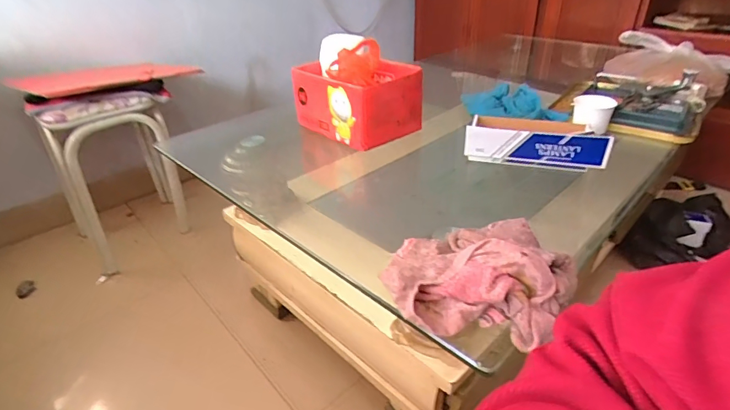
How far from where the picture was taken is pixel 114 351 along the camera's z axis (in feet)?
3.220

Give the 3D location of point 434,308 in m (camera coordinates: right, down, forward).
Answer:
(0.075, 0.112, 0.455)

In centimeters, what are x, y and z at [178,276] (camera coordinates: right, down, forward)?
(-51.7, 19.8, 116.6)

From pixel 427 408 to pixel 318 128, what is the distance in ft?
1.763

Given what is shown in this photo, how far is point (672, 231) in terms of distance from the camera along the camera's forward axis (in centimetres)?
113.7

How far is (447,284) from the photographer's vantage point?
17.39 inches

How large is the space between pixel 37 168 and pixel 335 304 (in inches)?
42.44

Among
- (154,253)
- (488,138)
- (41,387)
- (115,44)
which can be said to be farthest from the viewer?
(115,44)

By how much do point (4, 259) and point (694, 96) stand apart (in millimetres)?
1790

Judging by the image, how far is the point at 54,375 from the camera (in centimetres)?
93.2

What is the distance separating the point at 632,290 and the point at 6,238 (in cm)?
158.8

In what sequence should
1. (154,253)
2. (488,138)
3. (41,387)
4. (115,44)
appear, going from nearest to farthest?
(488,138)
(41,387)
(154,253)
(115,44)

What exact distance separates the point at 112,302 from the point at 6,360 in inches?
9.11

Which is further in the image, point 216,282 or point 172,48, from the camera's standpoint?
point 172,48

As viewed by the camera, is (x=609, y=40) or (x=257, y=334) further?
(x=609, y=40)

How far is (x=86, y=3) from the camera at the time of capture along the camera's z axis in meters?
1.322

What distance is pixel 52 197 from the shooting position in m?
1.283

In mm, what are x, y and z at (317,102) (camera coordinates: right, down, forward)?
(-93, -203, 834)

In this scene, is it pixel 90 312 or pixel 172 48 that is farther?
pixel 172 48

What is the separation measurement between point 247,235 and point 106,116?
18.90 inches

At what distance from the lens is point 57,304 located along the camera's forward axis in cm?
108.3

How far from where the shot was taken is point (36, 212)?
4.205ft

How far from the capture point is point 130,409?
2.935ft
